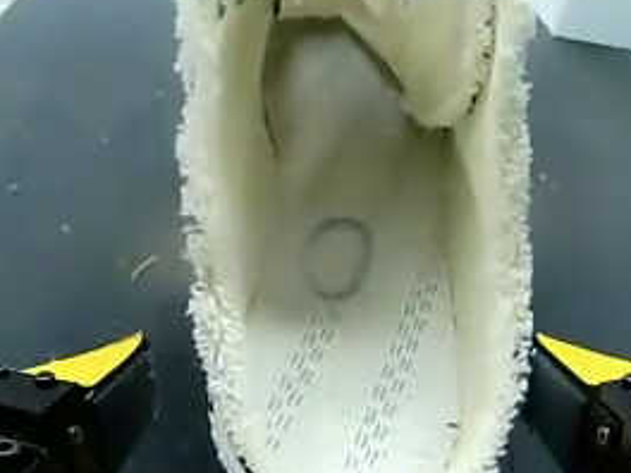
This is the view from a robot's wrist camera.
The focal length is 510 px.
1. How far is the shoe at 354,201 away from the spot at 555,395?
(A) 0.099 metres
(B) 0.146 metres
A
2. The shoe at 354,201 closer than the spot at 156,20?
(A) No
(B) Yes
B
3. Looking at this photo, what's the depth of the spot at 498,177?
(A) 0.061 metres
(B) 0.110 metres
B
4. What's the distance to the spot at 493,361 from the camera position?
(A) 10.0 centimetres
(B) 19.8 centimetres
A
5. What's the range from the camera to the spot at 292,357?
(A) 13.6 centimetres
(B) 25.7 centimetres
A
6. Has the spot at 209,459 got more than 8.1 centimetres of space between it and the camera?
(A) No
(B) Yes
B
